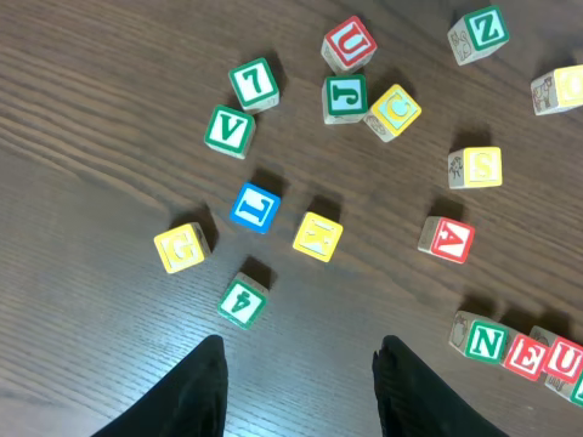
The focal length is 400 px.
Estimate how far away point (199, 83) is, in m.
0.323
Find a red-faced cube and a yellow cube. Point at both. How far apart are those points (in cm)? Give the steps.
Red-faced cube: at (347, 44), depth ≈ 29.7 cm
Yellow cube: at (321, 231), depth ≈ 29.9 cm
Gap in the image plane ≈ 14.3 cm
Depth gap = 29.9 - 29.7 = 0.2 cm
Straight-line distance = √(gap in the image plane² + depth gap²) = √(14.3² + 0.2²) = 14.3 cm
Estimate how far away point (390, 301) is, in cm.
33.3
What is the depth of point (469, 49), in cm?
31.0
